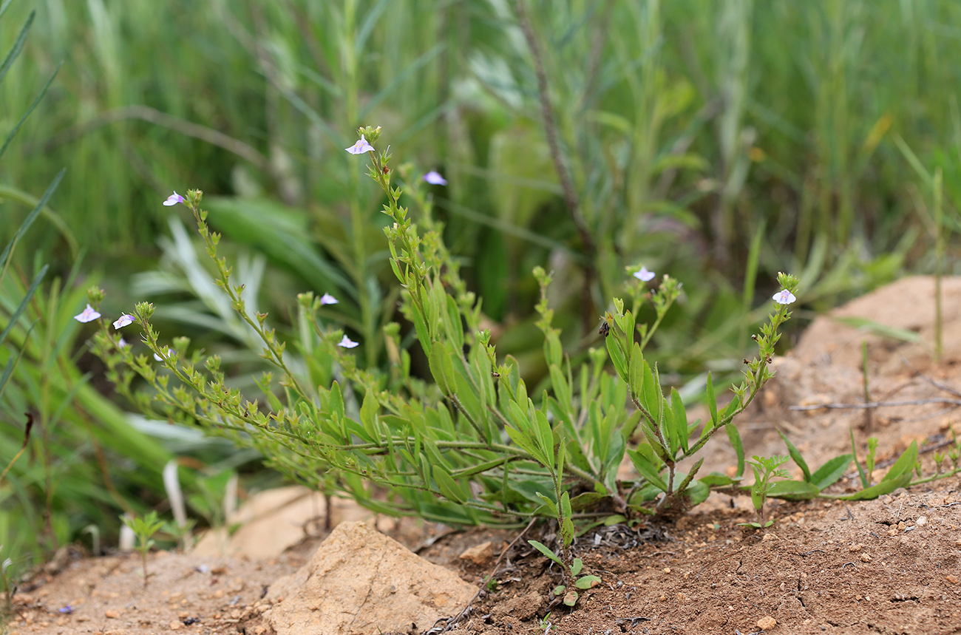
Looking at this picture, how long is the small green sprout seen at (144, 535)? ~3.1 cm
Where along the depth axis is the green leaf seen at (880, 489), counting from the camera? ~38.5 cm
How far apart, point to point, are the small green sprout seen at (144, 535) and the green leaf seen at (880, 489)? ~30.1 cm
